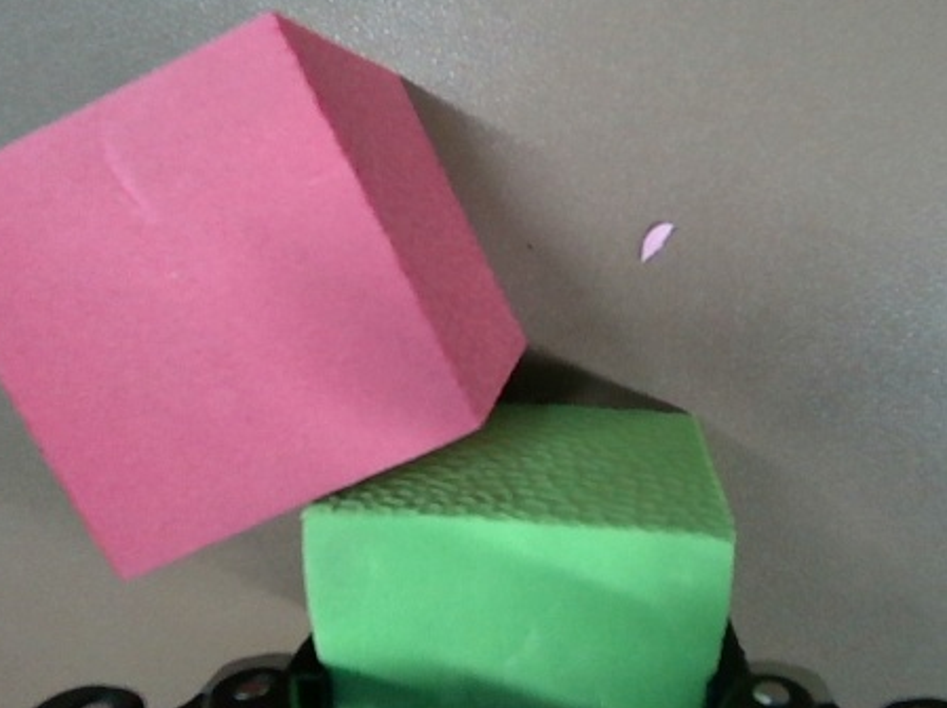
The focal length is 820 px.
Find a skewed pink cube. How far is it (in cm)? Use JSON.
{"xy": [201, 298], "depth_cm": 10.6}
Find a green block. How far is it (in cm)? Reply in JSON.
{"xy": [517, 626], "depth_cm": 11.3}
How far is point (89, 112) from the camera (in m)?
0.103
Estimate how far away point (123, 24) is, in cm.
15.9
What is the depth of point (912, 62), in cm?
15.6
